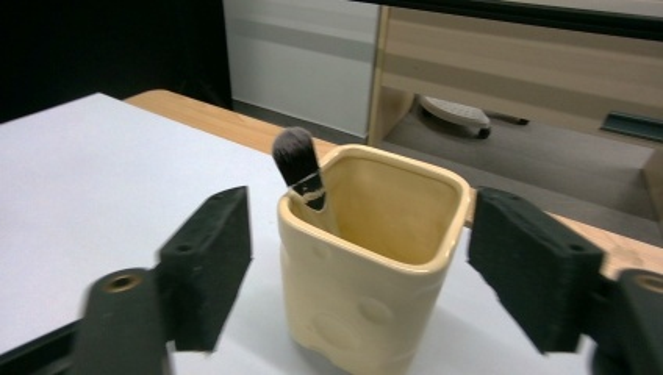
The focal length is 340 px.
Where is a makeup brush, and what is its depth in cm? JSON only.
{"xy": [293, 150], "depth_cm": 16.3}
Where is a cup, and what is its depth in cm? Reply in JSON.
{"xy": [365, 263], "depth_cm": 13.7}
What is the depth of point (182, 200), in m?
0.33
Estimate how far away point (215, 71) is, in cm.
147.7
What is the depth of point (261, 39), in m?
1.55
